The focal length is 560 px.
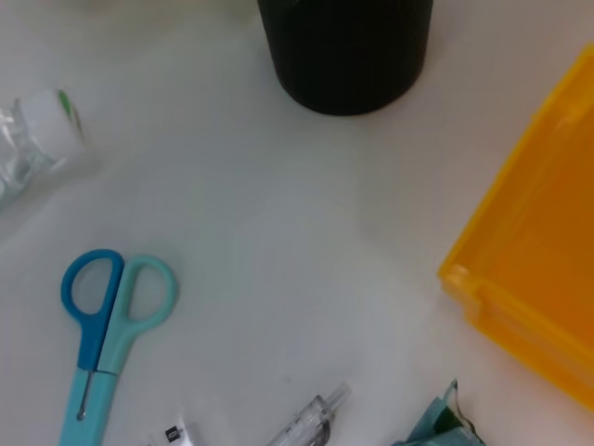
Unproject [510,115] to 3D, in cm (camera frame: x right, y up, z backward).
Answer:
(10.0, 5.2, -27.3)

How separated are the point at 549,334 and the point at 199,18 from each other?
0.801 ft

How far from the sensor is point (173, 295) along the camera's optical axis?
0.26 meters

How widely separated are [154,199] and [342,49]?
0.382ft

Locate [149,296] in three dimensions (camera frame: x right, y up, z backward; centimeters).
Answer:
(-7.1, -3.4, -26.1)

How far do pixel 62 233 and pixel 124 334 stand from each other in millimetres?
64

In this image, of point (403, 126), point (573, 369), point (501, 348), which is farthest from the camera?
point (403, 126)

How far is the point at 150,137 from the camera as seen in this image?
0.960ft

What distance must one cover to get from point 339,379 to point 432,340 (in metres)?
0.04

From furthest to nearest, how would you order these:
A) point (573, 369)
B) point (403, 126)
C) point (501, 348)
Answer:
point (403, 126) → point (501, 348) → point (573, 369)

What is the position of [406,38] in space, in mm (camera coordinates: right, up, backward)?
(44, 80, -243)

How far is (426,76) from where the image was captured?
0.29 meters

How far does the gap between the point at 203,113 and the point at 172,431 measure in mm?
156

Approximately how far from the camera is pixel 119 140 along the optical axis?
294mm

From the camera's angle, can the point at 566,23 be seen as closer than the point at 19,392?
No

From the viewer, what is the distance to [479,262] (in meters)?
0.19

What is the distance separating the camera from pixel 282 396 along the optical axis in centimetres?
23.8

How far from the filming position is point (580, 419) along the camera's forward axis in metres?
0.22

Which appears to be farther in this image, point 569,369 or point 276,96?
point 276,96

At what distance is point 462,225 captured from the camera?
10.09 inches

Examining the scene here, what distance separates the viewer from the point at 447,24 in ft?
0.97

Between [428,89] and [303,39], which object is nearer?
[303,39]

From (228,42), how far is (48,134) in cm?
10.6
